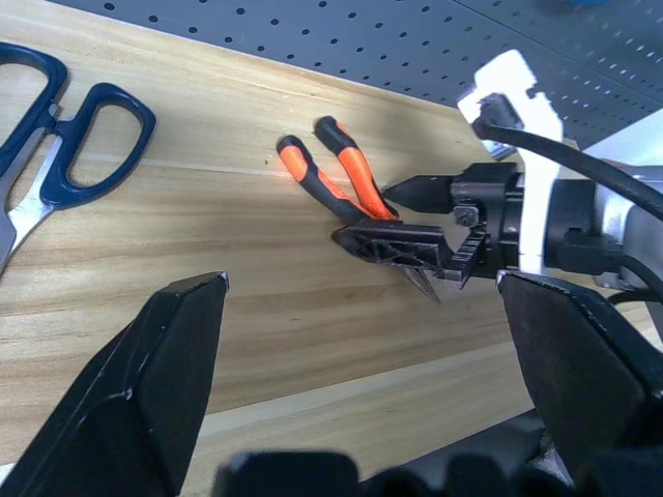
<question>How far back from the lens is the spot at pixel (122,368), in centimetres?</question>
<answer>Roughly 6.4 cm</answer>
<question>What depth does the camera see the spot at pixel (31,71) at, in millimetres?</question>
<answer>Roughly 209 mm</answer>
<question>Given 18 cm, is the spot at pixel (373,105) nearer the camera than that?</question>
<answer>Nope</answer>
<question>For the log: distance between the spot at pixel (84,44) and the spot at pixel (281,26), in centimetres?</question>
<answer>Roughly 12.1 cm</answer>
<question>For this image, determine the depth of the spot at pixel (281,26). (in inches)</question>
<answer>Roughly 10.9 in</answer>
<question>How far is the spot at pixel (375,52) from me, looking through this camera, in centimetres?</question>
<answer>Roughly 31.7 cm</answer>
